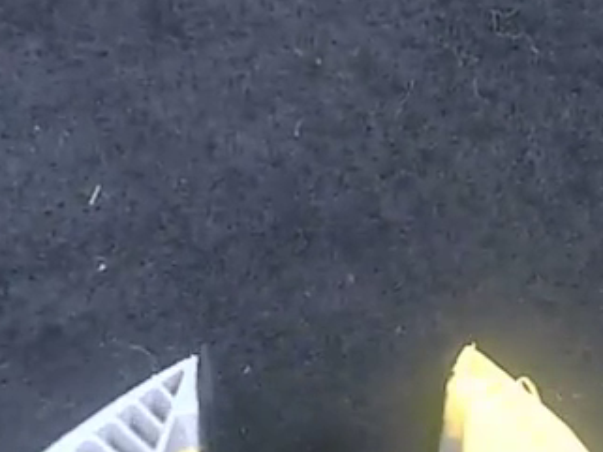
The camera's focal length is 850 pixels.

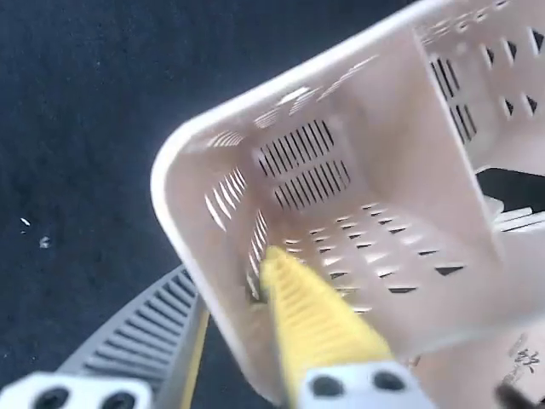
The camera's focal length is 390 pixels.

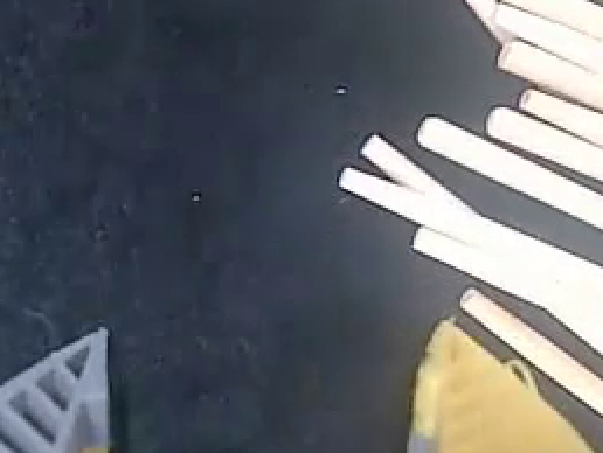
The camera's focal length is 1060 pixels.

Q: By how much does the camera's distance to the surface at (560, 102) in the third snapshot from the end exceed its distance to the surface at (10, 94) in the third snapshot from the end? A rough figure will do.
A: ~32 millimetres
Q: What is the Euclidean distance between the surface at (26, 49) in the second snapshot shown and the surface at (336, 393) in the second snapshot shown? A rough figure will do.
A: ~262 millimetres
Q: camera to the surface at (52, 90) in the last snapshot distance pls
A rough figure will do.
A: ~195 millimetres
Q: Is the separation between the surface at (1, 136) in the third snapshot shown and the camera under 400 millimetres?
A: Yes
